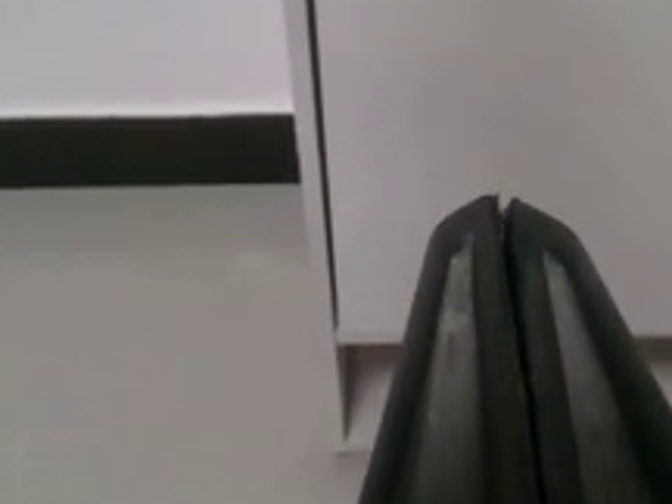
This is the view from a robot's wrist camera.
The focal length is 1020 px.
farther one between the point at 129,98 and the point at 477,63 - the point at 129,98
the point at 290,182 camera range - 33.2 inches
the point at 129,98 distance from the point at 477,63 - 16.3 inches
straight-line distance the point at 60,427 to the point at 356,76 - 15.8 inches
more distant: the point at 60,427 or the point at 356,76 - the point at 60,427
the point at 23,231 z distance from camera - 32.7 inches
